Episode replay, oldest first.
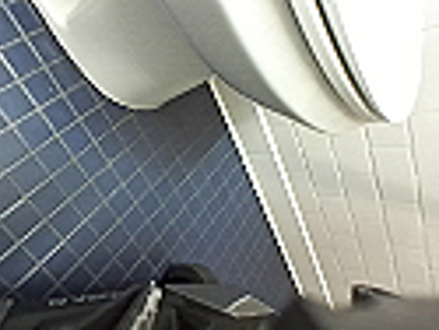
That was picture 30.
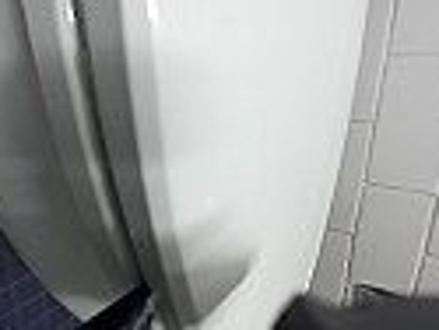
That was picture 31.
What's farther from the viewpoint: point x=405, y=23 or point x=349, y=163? point x=349, y=163
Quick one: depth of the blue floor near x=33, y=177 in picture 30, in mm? 485
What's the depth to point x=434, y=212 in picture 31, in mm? 417
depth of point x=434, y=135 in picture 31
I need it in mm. 401
